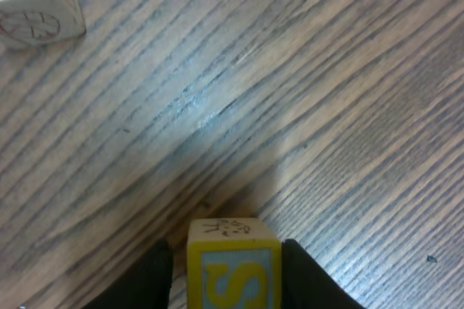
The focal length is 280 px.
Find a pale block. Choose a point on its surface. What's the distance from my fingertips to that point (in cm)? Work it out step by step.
Where the fingertips would meet: pixel (220, 254), depth ≈ 9.5 cm
Pale block: pixel (234, 245), depth ≈ 8.2 cm
Forward = object depth - fingertip depth = 8.2 - 9.5 = -1.3 cm
Right of the fingertips ≈ 0.4 cm
Down from the fingertips ≈ -0.7 cm
Total distance = sqrt(forward^2 + right^2 + down^2) = sqrt((-1.3)^2 + 0.4^2 + (-0.7)^2) = 1.5 cm
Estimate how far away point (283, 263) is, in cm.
8.5
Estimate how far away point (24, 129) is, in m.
0.11
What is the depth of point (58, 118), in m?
0.11
